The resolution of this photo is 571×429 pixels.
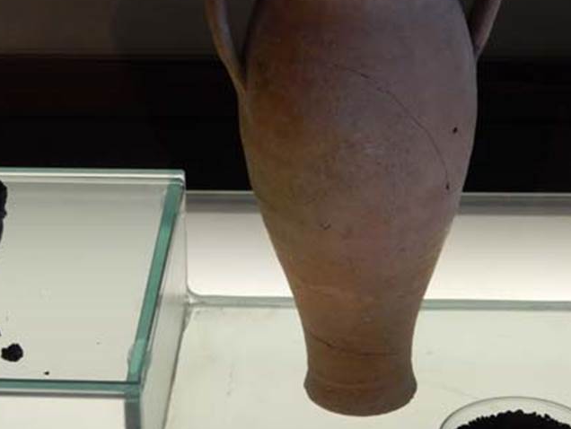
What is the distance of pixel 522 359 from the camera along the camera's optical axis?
1196mm

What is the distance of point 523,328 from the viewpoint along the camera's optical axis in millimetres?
1225

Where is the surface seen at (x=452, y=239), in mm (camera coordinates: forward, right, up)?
(1315, 123, -18)

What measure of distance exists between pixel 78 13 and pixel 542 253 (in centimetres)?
38

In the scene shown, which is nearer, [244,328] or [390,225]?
[390,225]

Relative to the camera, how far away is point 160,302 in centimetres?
114

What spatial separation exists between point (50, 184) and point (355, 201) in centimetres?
33

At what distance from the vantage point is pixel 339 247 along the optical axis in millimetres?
1027

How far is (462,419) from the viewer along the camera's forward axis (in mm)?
1119

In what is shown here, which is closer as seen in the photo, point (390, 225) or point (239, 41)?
point (390, 225)

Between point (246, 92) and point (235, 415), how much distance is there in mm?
250

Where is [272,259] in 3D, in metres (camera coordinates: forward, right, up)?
(1.29, -0.01, -0.03)

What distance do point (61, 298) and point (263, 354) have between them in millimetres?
146

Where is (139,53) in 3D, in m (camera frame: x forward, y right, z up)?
(1.32, -0.11, 0.12)

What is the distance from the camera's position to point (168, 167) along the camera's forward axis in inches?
53.4

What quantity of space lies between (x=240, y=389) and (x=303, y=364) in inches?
1.8

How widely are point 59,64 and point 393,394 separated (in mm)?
380

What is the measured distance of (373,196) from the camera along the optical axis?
1.00 meters

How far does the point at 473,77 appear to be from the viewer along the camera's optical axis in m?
1.02

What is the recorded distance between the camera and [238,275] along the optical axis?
1.28m
